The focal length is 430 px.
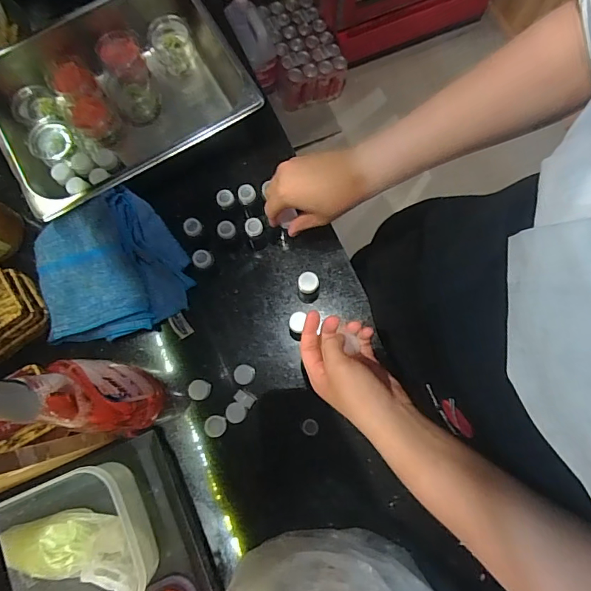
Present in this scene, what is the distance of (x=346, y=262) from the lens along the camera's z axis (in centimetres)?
59.6

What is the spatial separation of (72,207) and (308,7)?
4.831 ft

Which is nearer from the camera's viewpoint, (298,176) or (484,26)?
(298,176)

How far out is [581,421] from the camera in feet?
0.766

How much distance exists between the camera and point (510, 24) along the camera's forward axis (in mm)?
1709

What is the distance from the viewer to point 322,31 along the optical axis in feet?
5.116

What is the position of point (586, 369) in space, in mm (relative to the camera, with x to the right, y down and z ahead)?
(152, 39, 224)

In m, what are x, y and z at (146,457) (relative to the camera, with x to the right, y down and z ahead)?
(-0.188, 0.205, 0.545)

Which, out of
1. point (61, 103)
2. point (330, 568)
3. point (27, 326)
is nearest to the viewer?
point (330, 568)

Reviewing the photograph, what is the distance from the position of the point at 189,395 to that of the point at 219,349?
70 mm

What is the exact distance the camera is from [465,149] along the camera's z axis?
423 millimetres

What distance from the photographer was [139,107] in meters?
0.622

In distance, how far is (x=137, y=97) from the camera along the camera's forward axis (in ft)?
2.050

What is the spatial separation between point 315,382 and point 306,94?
1.369 meters

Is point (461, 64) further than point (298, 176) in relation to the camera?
Yes

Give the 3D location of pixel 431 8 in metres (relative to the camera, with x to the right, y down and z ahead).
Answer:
(0.496, -1.051, 1.546)

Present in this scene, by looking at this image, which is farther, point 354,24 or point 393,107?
point 393,107

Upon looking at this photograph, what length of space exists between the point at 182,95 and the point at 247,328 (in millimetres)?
384

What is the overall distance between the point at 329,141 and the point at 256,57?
38.6 cm

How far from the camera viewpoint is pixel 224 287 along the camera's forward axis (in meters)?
0.595

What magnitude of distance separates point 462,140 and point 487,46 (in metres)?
1.714

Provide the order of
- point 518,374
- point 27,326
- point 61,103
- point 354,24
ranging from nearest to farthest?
point 518,374 < point 27,326 < point 61,103 < point 354,24

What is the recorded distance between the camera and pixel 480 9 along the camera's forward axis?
1.629 metres
